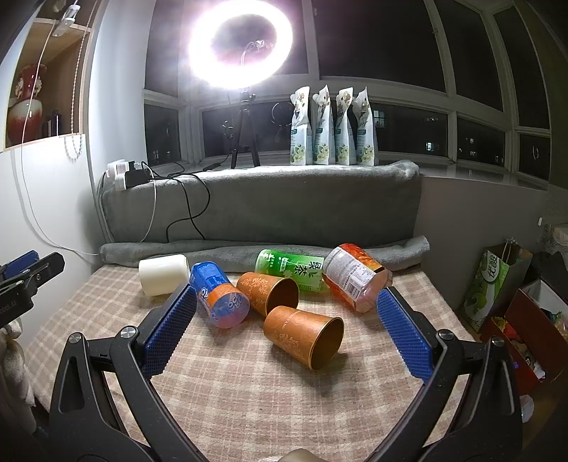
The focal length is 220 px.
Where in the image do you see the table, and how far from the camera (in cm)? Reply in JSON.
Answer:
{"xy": [248, 391], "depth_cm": 19.9}

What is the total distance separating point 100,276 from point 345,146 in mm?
763

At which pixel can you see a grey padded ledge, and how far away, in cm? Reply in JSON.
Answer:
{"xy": [266, 209], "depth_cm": 45.5}

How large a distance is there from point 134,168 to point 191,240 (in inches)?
11.16

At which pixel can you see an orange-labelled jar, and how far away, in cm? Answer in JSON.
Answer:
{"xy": [356, 277], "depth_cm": 30.1}

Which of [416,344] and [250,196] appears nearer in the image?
[416,344]

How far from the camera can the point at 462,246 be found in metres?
0.452

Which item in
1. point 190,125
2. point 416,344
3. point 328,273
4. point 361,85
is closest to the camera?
point 416,344

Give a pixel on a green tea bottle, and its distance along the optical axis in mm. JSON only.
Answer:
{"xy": [291, 270], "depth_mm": 368}

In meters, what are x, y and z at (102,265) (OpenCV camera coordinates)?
(-0.576, 0.129, 0.500)

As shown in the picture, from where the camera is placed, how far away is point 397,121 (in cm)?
106.5

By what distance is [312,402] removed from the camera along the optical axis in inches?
7.19

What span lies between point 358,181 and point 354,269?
0.194 metres

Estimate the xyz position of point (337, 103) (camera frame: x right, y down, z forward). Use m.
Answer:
(0.150, -0.352, 0.558)

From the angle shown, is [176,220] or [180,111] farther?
[180,111]

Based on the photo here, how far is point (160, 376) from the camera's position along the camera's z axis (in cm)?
20.4

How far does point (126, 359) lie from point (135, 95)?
952 mm

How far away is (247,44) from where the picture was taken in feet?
1.485

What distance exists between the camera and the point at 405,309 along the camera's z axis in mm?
83

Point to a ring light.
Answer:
(241, 44)

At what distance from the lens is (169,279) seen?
1.170 ft

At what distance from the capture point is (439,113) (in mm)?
1001
